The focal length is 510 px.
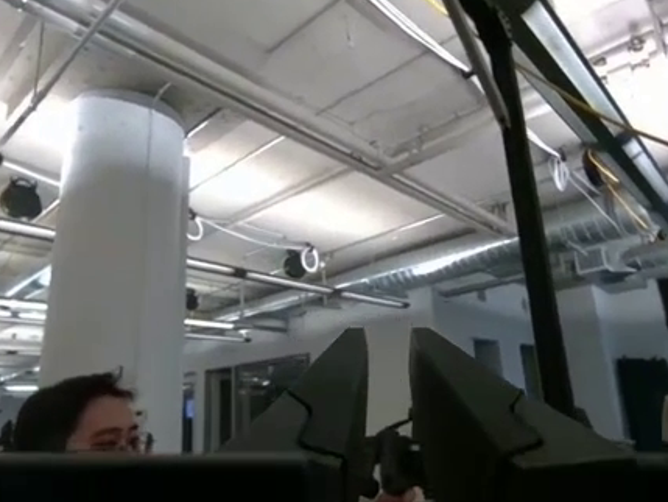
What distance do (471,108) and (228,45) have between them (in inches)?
63.43

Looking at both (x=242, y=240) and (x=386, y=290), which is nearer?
(x=242, y=240)

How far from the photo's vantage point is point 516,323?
5.76 metres

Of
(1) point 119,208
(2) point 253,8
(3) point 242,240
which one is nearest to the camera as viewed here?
(2) point 253,8

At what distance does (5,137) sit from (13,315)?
10.111 feet

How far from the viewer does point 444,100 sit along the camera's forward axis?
3270mm

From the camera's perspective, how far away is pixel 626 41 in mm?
2692

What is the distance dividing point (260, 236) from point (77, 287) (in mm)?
2353

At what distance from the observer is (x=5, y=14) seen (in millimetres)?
2452

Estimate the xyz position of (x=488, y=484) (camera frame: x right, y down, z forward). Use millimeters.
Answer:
(20, 31, 65)

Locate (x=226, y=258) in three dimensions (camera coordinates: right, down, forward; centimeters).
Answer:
(-112.1, 7.5, 533.5)

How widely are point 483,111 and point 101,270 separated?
2537 millimetres

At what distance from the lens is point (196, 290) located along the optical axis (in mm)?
5840

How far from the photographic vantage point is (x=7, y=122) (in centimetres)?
302.9

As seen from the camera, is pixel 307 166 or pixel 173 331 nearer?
pixel 173 331

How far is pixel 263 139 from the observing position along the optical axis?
3.61 meters

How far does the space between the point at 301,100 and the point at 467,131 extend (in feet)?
3.68

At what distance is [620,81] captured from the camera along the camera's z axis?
2983 millimetres

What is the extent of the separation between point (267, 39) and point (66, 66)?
0.98 m

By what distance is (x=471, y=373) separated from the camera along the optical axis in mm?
82

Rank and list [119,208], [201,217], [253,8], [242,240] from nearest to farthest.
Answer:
[253,8], [119,208], [201,217], [242,240]

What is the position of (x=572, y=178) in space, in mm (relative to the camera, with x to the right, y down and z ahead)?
(1912, -581, 4001)
